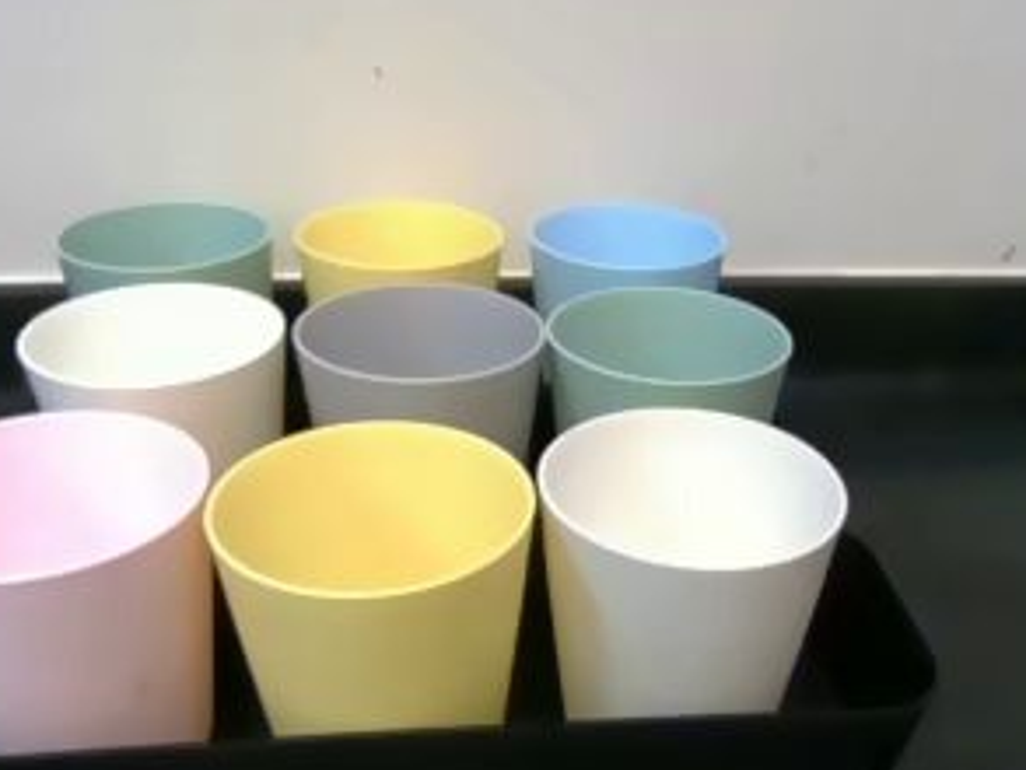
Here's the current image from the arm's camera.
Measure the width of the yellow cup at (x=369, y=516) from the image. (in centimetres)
about 6.4 cm
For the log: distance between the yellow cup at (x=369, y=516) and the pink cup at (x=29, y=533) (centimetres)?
about 8.3 cm
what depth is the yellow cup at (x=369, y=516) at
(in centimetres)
about 29.4 cm
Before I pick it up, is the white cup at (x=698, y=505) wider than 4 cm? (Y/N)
Y
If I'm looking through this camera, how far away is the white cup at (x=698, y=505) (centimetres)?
about 30.9 cm
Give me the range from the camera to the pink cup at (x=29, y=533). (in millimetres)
about 280 mm
